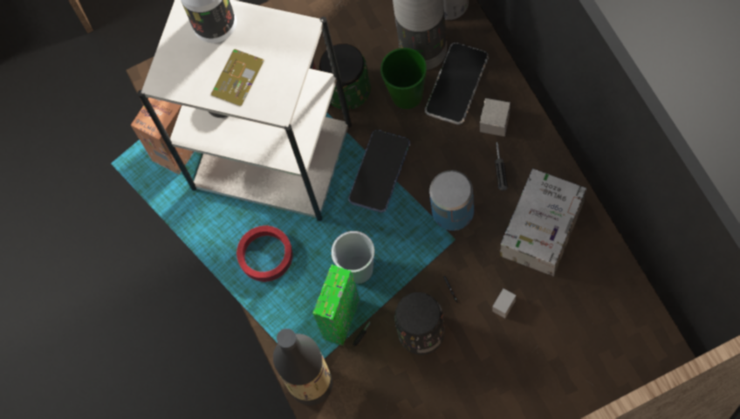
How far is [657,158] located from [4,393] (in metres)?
1.66

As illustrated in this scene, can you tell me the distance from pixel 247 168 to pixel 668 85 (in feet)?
3.82

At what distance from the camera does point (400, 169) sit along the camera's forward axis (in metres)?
2.53

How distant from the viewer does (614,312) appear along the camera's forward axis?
2417 millimetres

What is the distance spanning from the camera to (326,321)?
2.31 meters

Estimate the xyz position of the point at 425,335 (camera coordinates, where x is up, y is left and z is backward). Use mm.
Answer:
(-208, -91, -2315)

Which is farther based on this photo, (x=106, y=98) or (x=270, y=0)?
(x=106, y=98)

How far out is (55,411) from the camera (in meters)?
3.10

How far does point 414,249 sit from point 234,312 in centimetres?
77.8

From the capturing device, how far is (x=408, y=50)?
2.50 m

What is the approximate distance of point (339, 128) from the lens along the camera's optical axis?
101.01 inches

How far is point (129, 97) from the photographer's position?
3354mm

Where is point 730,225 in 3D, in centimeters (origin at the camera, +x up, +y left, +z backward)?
(-2.3, -51.5, -200.3)

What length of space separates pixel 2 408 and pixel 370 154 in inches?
44.51

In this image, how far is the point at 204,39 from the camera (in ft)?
7.20

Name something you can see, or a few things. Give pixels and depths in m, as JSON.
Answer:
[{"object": "bottle", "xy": [302, 367], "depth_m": 2.211}]

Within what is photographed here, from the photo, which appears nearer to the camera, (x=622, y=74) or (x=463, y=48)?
(x=622, y=74)

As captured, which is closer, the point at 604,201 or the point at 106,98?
the point at 604,201
